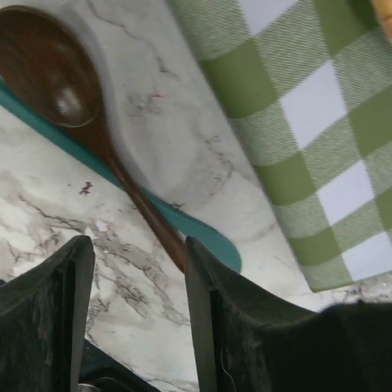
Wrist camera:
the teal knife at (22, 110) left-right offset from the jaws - left by 1.8 inches
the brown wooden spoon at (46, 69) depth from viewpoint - 4.9 inches
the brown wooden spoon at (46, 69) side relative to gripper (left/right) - left
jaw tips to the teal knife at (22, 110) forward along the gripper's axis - 1.5 inches
